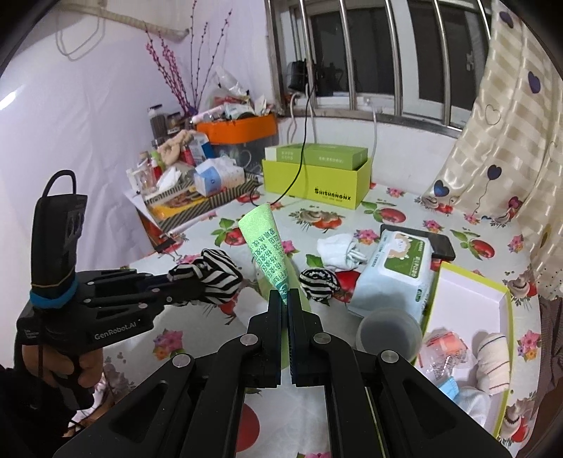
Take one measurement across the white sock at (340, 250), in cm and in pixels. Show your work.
Actual size: about 5.9 cm
Endpoints: (336, 234), (346, 270)
Size in pixels = sqrt((346 - 336)^2 + (270 - 234)^2) = 37 px
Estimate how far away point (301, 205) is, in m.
0.531
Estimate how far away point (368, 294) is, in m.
0.238
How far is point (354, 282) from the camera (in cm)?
31.4
